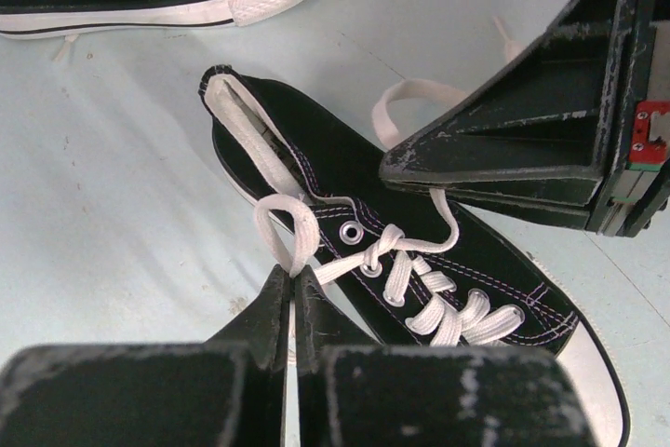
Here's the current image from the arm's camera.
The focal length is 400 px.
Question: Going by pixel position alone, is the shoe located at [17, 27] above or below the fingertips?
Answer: In the image, the shoe located at [17, 27] is above the fingertips.

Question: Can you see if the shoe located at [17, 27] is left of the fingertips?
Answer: yes

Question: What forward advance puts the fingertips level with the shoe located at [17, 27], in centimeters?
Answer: That'd be 17.0 cm.

